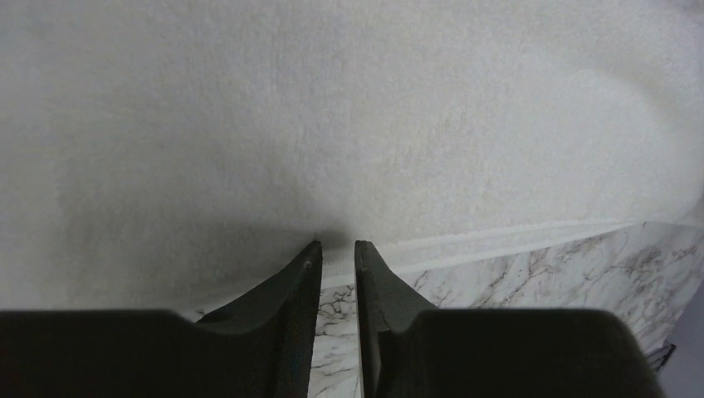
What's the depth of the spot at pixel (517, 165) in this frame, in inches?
That's 7.8 in.
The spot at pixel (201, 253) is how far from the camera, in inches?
It's roughly 5.0 in from the lens.
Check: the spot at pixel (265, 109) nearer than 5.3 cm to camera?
No.
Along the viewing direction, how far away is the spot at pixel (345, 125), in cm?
13.6 cm from the camera.
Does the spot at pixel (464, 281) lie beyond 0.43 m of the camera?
No.
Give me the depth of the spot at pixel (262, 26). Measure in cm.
10.7 cm.
